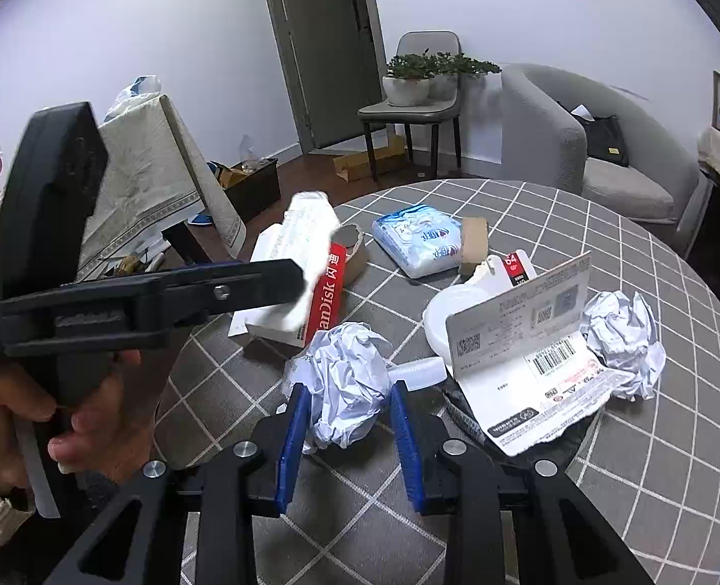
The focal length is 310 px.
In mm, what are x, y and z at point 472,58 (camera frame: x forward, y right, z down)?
(1126, 560, -1152)

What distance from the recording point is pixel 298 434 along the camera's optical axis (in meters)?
0.087

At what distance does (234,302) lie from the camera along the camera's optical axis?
0.107m

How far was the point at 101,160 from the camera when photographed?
0.422ft

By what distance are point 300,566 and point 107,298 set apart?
0.419ft

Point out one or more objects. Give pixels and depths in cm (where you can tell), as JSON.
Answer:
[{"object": "crumpled white paper ball", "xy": [345, 378], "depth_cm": 12.1}, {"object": "white lid", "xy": [438, 317]}, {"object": "blue tissue pack", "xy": [421, 236], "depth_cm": 21.4}, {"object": "torn shipping envelope", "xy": [527, 373], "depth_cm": 12.5}, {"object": "grey checked cloth", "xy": [653, 499]}]

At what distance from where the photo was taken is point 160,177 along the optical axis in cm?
51.4

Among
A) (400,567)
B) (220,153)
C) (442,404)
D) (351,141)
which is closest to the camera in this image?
(400,567)

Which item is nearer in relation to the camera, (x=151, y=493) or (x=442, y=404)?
(x=151, y=493)

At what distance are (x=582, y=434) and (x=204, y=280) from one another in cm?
16.6

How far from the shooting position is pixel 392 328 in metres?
0.186

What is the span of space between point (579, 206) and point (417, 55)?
121.9cm

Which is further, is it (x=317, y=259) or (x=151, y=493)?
(x=317, y=259)

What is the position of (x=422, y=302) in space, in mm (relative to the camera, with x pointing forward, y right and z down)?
(198, 41, 6)

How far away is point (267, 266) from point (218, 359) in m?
0.100

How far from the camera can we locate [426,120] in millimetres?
1101

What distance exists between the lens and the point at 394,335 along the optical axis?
0.182m

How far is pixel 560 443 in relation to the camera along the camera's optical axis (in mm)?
99
